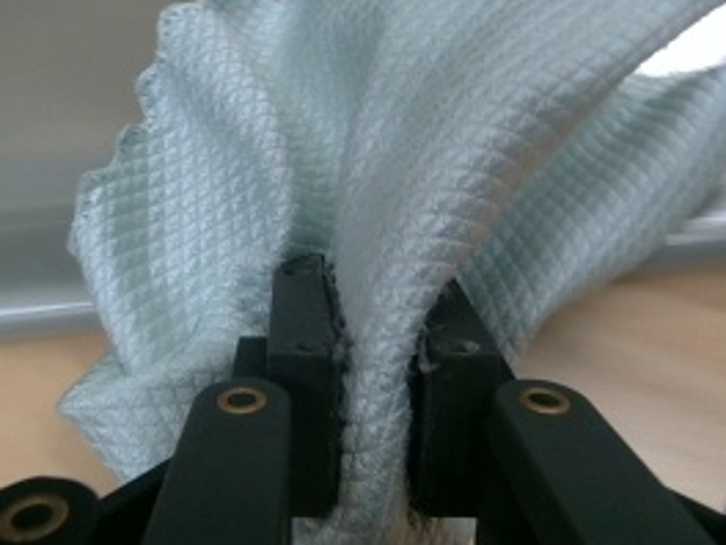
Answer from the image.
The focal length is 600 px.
Q: Pixel <306, 425> and pixel <636, 199>: which is further from the camera?
(a) pixel <636, 199>
(b) pixel <306, 425>
A: (a)
Q: Pixel <636, 199> is how far from the sharply focused cloth @ <416, 150>?
(a) 0.9 centimeters
(b) 3.9 centimeters
(c) 0.4 centimeters
(d) 1.8 centimeters
A: (b)
Q: I need to know: is pixel <17, 188> nearer the camera than the sharply focused cloth @ <416, 150> is?
(a) No
(b) Yes
A: (a)
Q: i need the depth for pixel <12, 166>
(a) 25.8 centimeters
(b) 13.1 centimeters
A: (b)
Q: What distance is pixel <455, 39> from the camera at?
(a) 16.0 centimeters
(b) 9.2 centimeters
(c) 5.3 centimeters
(d) 3.0 centimeters
A: (b)
